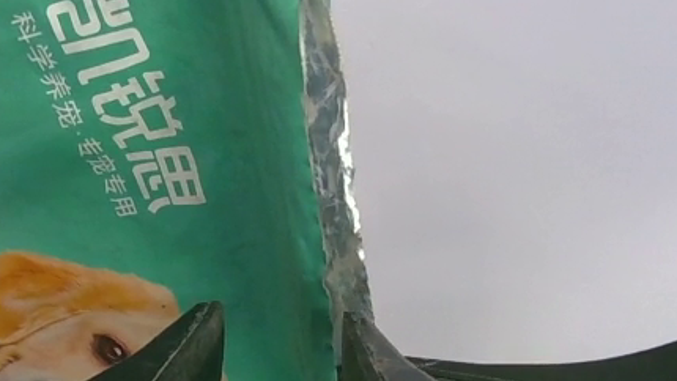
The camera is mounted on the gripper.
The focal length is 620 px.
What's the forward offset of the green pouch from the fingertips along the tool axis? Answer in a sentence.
It's 4.3 centimetres.
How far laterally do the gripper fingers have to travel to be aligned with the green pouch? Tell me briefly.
About 5.5 centimetres to the left, I think.
